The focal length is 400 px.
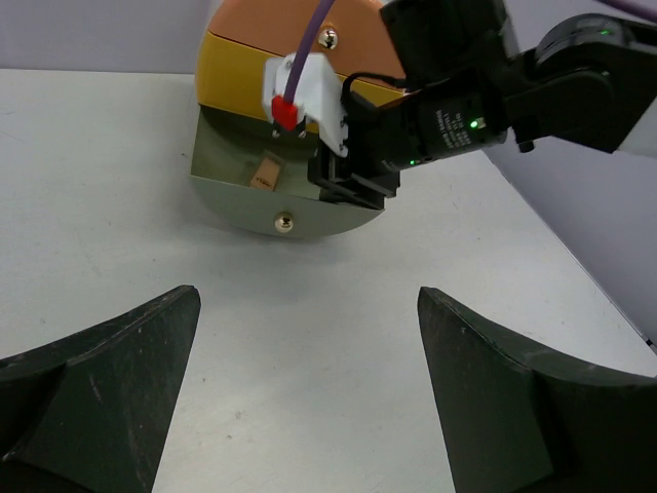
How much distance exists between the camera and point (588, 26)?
0.237 m

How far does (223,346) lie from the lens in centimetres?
39.7

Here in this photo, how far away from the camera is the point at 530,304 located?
0.599 m

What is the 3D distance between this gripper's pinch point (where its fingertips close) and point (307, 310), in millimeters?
310

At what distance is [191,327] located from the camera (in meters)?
0.146

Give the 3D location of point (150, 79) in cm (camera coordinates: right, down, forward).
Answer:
(-24.8, -24.8, 58.1)

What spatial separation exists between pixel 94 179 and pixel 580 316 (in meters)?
0.709

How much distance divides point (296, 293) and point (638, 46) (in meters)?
0.355

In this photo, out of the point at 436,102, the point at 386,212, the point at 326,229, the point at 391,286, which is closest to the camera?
the point at 436,102

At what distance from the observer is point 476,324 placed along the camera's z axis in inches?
4.10

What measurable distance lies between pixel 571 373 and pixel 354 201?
1.236ft

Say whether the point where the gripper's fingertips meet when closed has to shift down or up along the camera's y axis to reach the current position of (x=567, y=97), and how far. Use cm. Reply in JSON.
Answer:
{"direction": "up", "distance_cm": 10.8}

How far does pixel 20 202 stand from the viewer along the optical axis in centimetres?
40.6

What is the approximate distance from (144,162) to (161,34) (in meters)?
0.204

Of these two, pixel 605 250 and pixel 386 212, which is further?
pixel 605 250

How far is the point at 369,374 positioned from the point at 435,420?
88 millimetres

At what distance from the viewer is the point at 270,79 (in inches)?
11.32

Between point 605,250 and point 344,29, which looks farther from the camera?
point 605,250

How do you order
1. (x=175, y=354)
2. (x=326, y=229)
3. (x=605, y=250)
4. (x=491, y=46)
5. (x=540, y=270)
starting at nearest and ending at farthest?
(x=175, y=354) < (x=491, y=46) < (x=326, y=229) < (x=540, y=270) < (x=605, y=250)

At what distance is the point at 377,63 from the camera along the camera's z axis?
41.6cm

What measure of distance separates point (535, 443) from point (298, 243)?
1.461 ft

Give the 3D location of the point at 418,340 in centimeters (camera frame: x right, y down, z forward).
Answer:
(11.8, 10.9, 48.7)

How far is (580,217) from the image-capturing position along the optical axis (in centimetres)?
75.1

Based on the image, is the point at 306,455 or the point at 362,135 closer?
the point at 362,135

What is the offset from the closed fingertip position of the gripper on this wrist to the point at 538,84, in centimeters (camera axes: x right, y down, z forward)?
(13.6, -11.6, 9.0)

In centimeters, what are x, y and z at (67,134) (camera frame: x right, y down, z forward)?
(-30.1, -13.8, 47.4)

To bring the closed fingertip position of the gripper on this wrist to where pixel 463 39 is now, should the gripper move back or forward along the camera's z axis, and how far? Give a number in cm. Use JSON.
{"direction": "forward", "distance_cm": 10.0}
